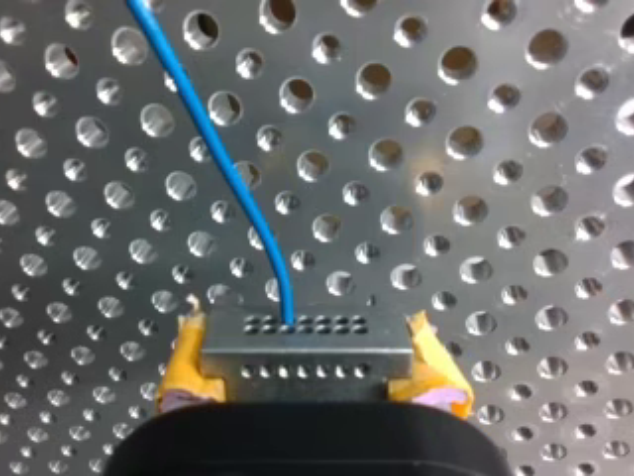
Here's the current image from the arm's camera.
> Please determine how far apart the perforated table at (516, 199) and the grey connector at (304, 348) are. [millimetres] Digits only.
82
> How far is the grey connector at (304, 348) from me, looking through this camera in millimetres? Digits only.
113
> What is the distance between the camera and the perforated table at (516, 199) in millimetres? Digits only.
165
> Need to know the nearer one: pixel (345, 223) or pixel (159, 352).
pixel (345, 223)
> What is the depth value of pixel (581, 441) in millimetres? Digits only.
209
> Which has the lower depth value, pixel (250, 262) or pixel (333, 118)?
pixel (333, 118)
